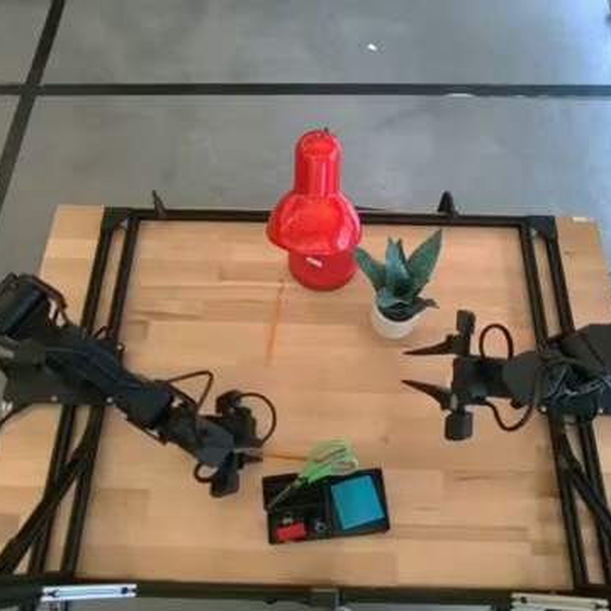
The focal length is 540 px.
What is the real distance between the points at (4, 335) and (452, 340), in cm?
59.3
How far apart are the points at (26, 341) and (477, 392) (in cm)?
59.9
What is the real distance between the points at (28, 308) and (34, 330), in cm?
4.9
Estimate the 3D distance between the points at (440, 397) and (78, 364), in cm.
49.3
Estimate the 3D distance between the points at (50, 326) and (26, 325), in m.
0.076
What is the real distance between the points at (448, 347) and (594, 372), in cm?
18.7
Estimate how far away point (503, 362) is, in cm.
73.6
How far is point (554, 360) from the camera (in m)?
0.652
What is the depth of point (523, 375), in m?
0.658
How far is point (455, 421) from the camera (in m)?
0.751
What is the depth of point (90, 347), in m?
0.710
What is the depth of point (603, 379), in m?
0.701
